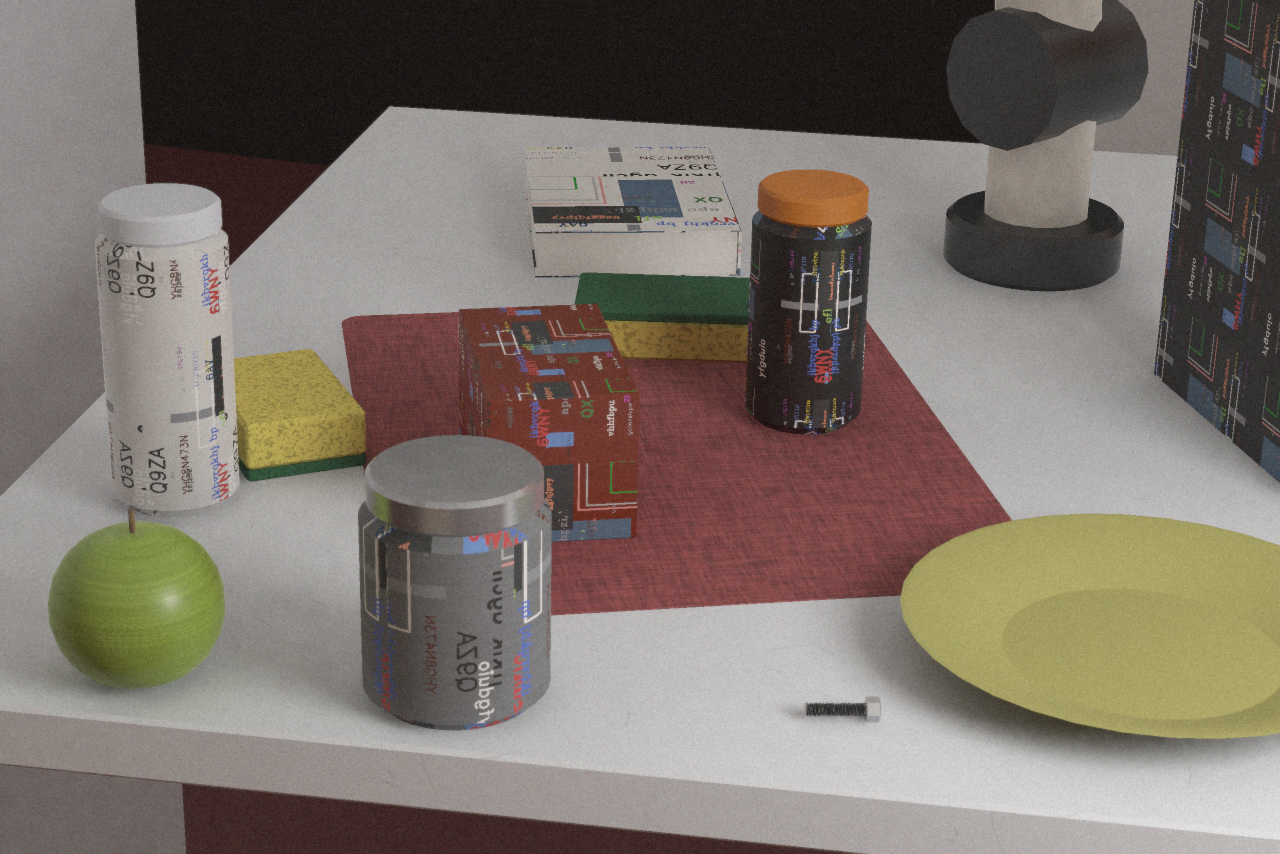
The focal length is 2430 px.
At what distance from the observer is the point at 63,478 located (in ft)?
3.99

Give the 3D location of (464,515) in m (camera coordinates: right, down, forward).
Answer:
(-0.069, 0.035, 0.952)

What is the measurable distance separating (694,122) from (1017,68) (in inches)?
121.12

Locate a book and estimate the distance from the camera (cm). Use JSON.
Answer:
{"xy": [629, 212], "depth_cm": 154.5}

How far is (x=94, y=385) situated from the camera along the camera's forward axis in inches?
73.90

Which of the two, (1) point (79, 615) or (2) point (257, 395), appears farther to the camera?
(2) point (257, 395)

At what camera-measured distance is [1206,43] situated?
50.69 inches

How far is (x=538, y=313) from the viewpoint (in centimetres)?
123.4

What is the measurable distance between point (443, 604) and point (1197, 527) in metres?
0.38

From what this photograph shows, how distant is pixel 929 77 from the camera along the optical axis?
4345mm

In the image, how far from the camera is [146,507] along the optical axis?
3.840ft

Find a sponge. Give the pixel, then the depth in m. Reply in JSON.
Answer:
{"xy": [295, 417], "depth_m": 1.216}

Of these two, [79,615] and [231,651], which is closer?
[79,615]

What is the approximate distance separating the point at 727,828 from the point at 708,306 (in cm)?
47.4

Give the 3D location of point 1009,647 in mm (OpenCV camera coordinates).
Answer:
(161, 96, 1059)

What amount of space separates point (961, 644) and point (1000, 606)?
0.06 metres

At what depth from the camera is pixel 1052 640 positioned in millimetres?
1066

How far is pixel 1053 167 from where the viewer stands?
1.50 meters

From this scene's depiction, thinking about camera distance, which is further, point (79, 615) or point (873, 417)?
point (873, 417)
